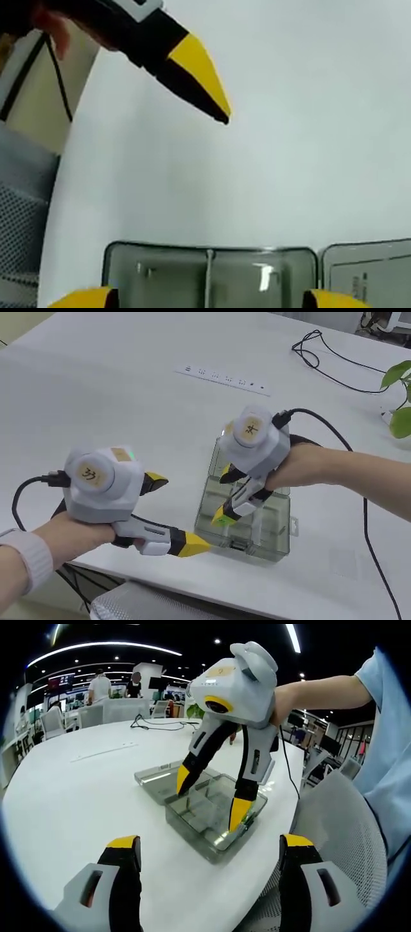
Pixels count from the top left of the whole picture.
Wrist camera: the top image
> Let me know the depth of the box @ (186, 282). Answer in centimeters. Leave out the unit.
16.3
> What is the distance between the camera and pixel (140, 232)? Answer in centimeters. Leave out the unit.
18.2
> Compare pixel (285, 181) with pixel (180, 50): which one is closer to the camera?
pixel (180, 50)
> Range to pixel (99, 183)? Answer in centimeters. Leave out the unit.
20.2
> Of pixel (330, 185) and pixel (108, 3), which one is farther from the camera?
pixel (330, 185)
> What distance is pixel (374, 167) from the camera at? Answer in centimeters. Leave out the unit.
19.3
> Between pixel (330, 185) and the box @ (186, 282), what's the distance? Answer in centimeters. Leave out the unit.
12.8
